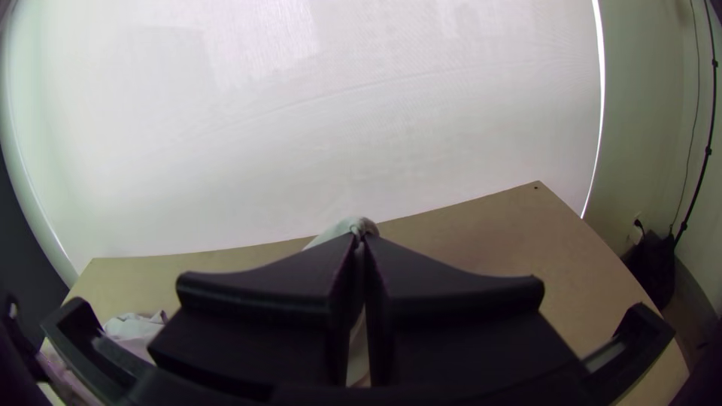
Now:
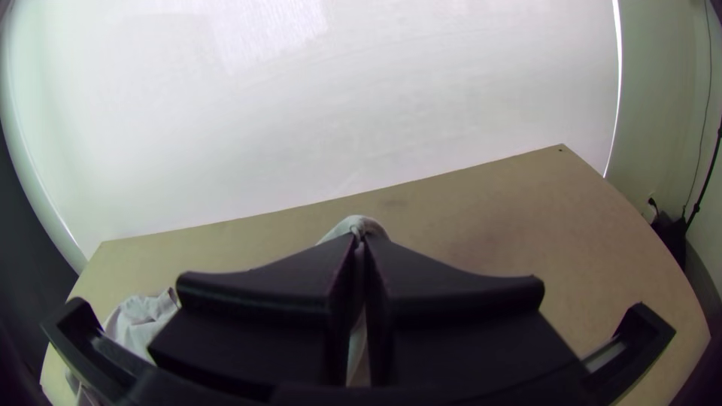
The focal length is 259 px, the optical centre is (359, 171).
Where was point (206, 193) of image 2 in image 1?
[196, 221]
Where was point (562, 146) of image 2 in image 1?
[538, 184]
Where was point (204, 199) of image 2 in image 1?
[195, 226]
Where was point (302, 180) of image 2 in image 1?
[287, 214]
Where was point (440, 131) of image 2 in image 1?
[419, 171]
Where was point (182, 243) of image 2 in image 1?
[173, 266]
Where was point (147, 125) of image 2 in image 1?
[140, 152]
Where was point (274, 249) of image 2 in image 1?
hidden
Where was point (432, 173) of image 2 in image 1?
[411, 209]
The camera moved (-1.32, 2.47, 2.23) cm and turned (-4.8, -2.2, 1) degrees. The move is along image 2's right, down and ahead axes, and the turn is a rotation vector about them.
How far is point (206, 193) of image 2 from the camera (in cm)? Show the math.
Same point in image 1: (196, 221)
Lens distortion: too large to triangulate
Depth ≈ 42.0 cm
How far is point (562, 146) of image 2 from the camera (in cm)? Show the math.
Same point in image 1: (538, 184)
Lens distortion: too large to triangulate
Depth ≈ 33.8 cm
